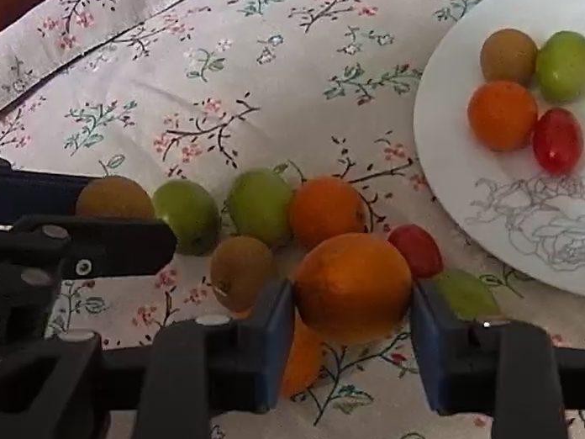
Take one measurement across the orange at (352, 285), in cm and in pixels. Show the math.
Actual size ≈ 2.6 cm
Opposite edges: (336, 236), (371, 341)
Apparent size = √((371 − 336)² + (341 − 236)²) = 111 px
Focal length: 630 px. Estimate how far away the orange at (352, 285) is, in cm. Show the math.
Distance = focal length × actual size ÷ apparent size = 630 × 2.6 ÷ 111 = 14.8 cm
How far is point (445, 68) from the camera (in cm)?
30.2
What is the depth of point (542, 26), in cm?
31.0
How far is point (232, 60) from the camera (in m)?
0.35
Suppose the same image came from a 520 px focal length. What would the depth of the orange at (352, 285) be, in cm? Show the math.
Distance = focal length × actual size ÷ apparent size = 520 × 2.6 ÷ 111 = 12.2 cm
